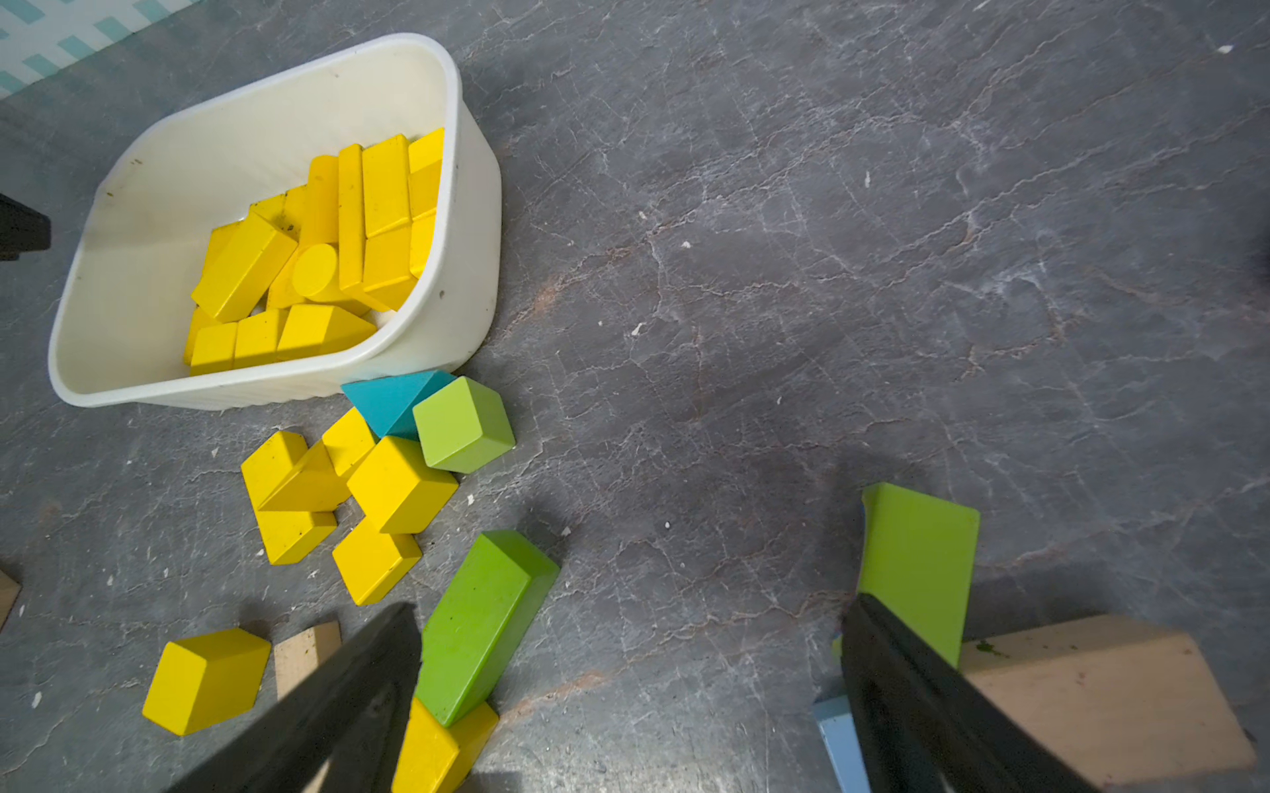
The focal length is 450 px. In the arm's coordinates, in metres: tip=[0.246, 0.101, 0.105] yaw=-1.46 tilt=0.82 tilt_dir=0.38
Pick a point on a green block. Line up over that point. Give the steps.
Green block: pixel (478, 623)
Spot straight below the gripper: (691, 592)
Offset right in the picture ≈ -0.080 m
Offset up in the picture ≈ -0.011 m
Picture right, in the arm's axes = (cos(yaw), sin(yaw)) = (cos(-1.46), sin(-1.46)) = (0.111, -0.994)
Picture up, in the arm's axes = (-sin(yaw), cos(yaw)) = (0.994, 0.111)
Move = offset right · picture right + offset up · picture up = -0.080 · (0.111, -0.994) + (-0.011) · (0.994, 0.111) = (-0.020, 0.078) m
Goal = tip + move = (0.246, 0.101) + (-0.020, 0.078) = (0.226, 0.179) m
Distance to move = √((-0.020)² + 0.078²) = 0.081 m
Lined up to begin with (within 0.02 m)? 0.081 ≥ 0.02, so no
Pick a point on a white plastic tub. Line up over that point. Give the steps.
White plastic tub: pixel (222, 155)
Spot straight below the gripper: (691, 592)
Offset right in the picture ≈ -0.276 m
Offset up in the picture ≈ 0.228 m
Picture right, in the arm's axes = (cos(yaw), sin(yaw)) = (cos(-1.46), sin(-1.46)) = (0.111, -0.994)
Picture up, in the arm's axes = (-sin(yaw), cos(yaw)) = (0.994, 0.111)
Move = offset right · picture right + offset up · picture up = -0.276 · (0.111, -0.994) + 0.228 · (0.994, 0.111) = (0.196, 0.300) m
Goal = tip + move = (0.246, 0.101) + (0.196, 0.300) = (0.442, 0.401) m
Distance to move = √(0.196² + 0.300²) = 0.358 m
Lined up to begin with (within 0.02 m)? 0.358 ≥ 0.02, so no
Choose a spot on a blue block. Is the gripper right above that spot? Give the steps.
Blue block: pixel (385, 398)
Spot straight below the gripper: (691, 592)
Offset right in the picture ≈ -0.138 m
Offset up in the picture ≈ 0.078 m
Picture right, in the arm's axes = (cos(yaw), sin(yaw)) = (cos(-1.46), sin(-1.46)) = (0.111, -0.994)
Picture up, in the arm's axes = (-sin(yaw), cos(yaw)) = (0.994, 0.111)
Move = offset right · picture right + offset up · picture up = -0.138 · (0.111, -0.994) + 0.078 · (0.994, 0.111) = (0.062, 0.146) m
Goal = tip + move = (0.246, 0.101) + (0.062, 0.146) = (0.308, 0.247) m
Distance to move = √(0.062² + 0.146²) = 0.159 m
Lined up (within 0.02 m)? 0.159 ≥ 0.02, so no
